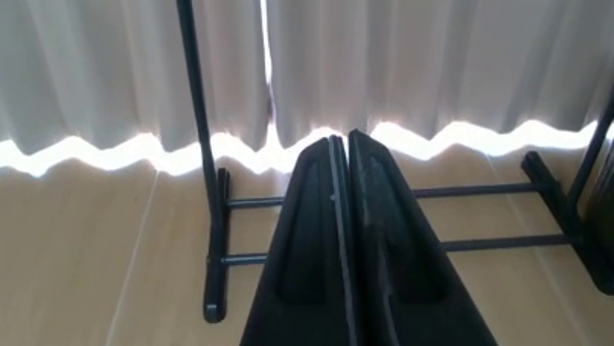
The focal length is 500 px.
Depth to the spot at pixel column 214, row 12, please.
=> Approximately 42.4 in.
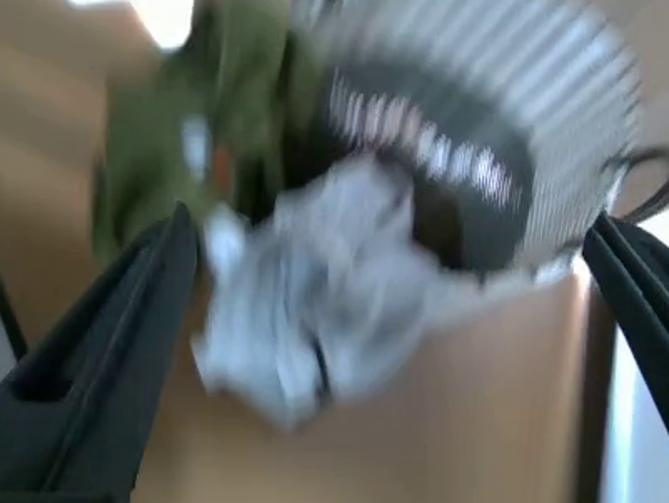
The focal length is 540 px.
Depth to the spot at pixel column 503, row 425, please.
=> Approximately 33.1 in.
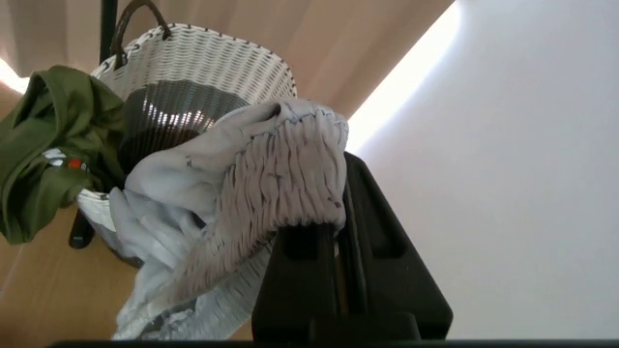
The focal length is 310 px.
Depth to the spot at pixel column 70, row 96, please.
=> Approximately 13.8 in.
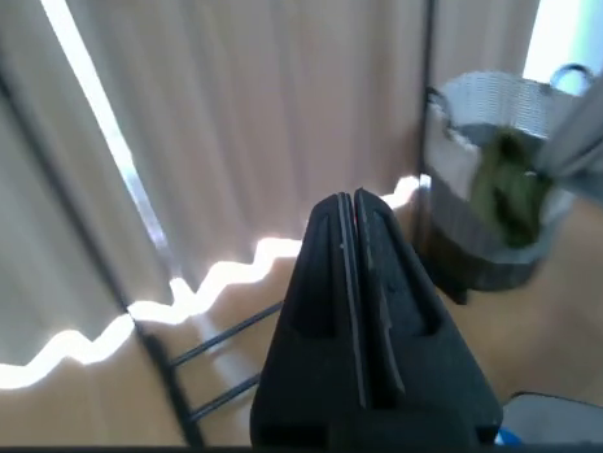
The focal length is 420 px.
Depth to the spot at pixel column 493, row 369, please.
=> Approximately 37.9 in.
